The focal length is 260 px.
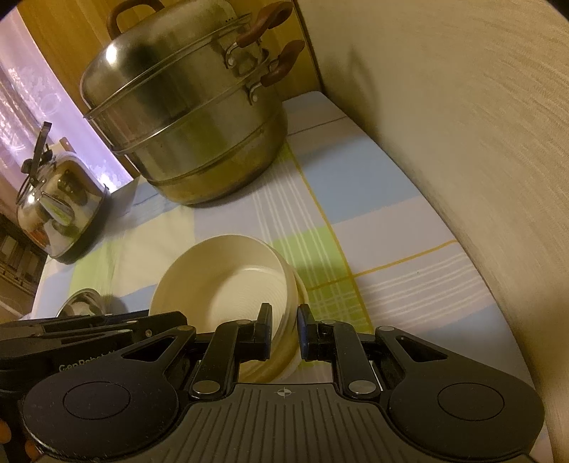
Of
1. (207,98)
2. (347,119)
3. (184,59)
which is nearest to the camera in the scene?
(184,59)

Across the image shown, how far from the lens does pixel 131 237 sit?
43.2 centimetres

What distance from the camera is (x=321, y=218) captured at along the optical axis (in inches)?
12.10

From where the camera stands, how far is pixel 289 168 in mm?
378

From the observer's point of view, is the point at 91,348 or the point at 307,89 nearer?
the point at 91,348

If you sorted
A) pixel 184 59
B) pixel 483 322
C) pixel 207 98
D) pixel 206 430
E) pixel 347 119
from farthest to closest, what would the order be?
1. pixel 347 119
2. pixel 207 98
3. pixel 184 59
4. pixel 483 322
5. pixel 206 430

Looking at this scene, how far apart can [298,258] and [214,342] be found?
0.211m

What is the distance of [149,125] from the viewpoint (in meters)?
0.269

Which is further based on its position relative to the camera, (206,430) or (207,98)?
(207,98)

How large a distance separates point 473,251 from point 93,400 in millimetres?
294

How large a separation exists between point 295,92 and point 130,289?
0.508 metres

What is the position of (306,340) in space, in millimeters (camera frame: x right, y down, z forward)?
(9, 35, 95)

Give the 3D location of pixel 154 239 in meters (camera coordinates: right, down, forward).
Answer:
(-0.207, -0.010, 0.398)

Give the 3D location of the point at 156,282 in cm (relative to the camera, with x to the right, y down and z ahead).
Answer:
(-17.5, 5.1, 34.2)

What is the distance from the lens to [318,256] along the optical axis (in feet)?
0.917

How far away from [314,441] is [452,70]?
0.236m

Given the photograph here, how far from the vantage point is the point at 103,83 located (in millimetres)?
225

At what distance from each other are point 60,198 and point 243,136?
15.57 inches

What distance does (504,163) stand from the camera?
0.442ft

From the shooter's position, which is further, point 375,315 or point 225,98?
point 225,98

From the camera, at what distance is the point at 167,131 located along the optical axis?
277 millimetres

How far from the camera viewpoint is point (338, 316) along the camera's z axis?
235 mm

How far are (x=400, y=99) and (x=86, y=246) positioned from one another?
0.629 metres
